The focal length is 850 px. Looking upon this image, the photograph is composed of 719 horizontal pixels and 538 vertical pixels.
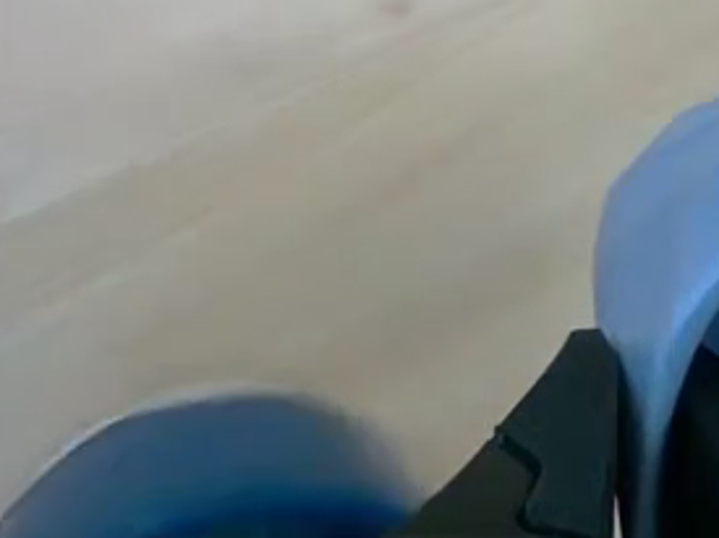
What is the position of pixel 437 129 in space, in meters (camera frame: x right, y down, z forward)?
(0.025, -0.044, 0.264)

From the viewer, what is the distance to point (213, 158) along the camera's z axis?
25.4 centimetres

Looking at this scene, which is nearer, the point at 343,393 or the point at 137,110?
the point at 343,393

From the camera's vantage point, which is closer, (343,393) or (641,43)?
(343,393)

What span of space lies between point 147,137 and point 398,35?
121mm

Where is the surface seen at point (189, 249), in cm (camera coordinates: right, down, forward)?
(-4.6, -0.6, 25.8)

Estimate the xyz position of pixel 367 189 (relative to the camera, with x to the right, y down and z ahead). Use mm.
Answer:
(3, -24, 263)

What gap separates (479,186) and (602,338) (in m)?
0.171

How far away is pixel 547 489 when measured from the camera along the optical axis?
65 mm

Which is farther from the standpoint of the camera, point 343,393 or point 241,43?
point 241,43

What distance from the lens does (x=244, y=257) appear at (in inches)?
10.29

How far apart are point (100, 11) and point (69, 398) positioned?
0.627 feet

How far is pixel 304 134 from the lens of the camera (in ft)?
0.845

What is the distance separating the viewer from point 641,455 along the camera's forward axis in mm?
82

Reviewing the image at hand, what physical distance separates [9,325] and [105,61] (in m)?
0.169

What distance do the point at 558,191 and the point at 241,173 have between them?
99 mm

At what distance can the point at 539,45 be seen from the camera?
1.359ft

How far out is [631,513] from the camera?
3.30 inches

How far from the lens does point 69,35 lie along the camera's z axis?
1.255ft

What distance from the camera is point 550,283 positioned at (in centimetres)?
27.9

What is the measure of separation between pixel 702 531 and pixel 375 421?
0.208m
